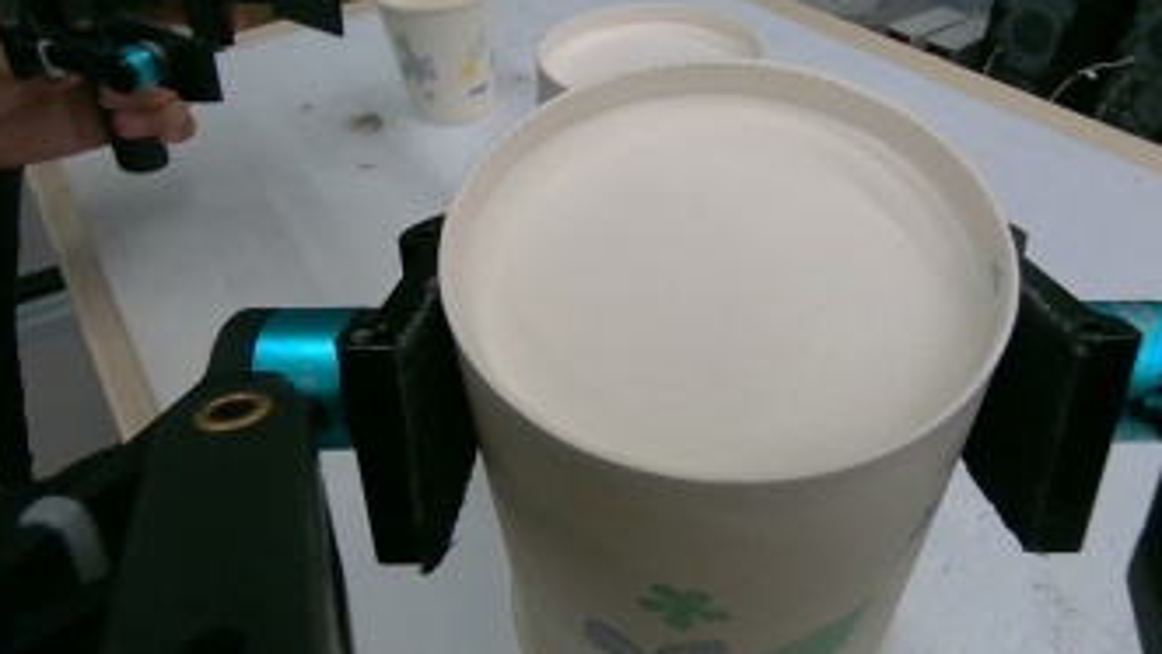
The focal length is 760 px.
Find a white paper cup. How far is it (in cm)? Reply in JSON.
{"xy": [729, 267], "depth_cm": 9.0}
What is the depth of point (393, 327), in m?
0.08
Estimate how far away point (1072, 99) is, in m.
1.57
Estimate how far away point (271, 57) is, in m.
0.57
